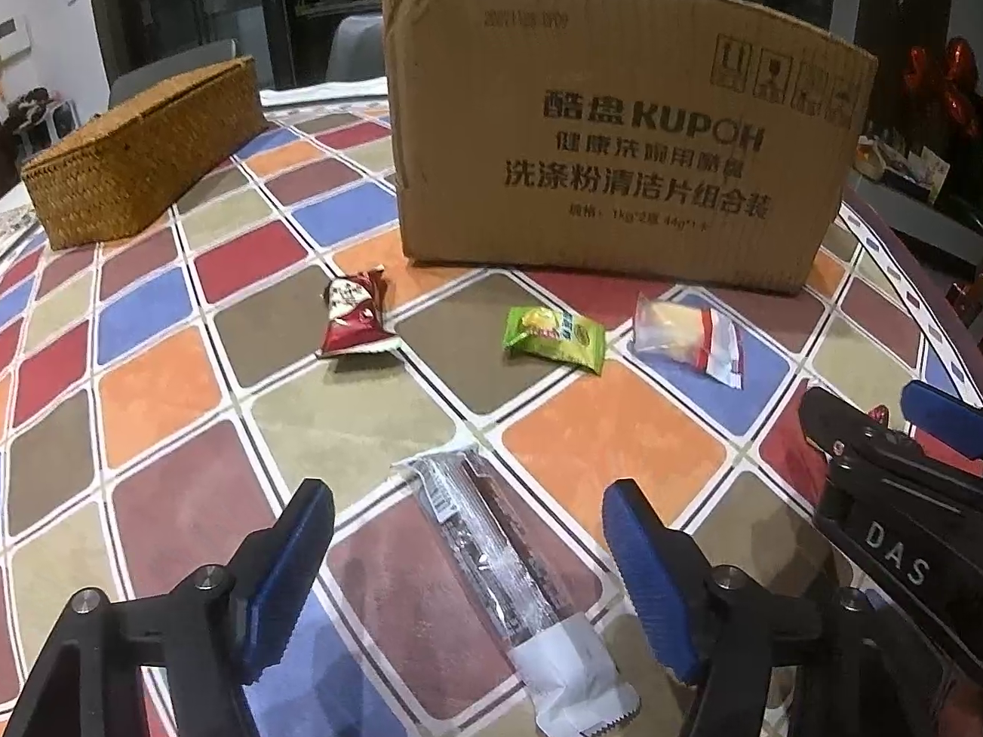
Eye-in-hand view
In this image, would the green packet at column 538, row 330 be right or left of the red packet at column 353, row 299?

Right

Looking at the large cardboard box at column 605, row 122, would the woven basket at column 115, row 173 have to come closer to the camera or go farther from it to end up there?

Closer

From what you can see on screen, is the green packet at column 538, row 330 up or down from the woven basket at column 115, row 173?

Down

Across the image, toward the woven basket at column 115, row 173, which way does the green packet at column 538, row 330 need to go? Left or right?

Left

